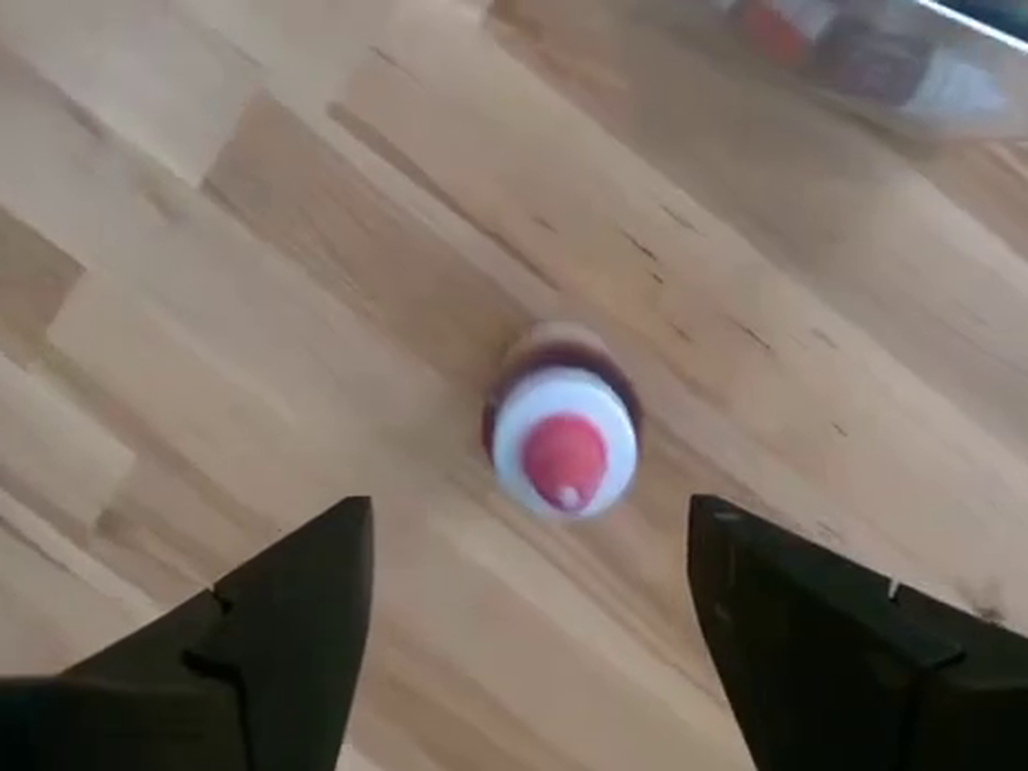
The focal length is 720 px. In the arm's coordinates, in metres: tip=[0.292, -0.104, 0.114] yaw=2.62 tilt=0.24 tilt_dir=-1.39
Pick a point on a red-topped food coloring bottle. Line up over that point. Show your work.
Red-topped food coloring bottle: pixel (559, 444)
Going straight down, the gripper lands at: (539, 493)
Gap right in the image ≈ 0.003 m
Gap up in the image ≈ 0.009 m
Image right, in the arm's axes = (cos(yaw), sin(yaw)) = (cos(2.62), sin(2.62)) = (-0.867, 0.498)
Image up, in the arm's axes = (-sin(yaw), cos(yaw)) = (-0.498, -0.867)
Move = gap right × image right + gap up × image up = 0.003 × (-0.867, 0.498) + 0.009 × (-0.498, -0.867) = (-0.007, -0.006) m
New position = tip + move = (0.292, -0.104) + (-0.007, -0.006) = (0.285, -0.110) m
Length of the move = √((-0.007)² + (-0.006)²) = 0.009 m
Lined up to begin with (within 0.02 m)? 0.009 < 0.02, so yes
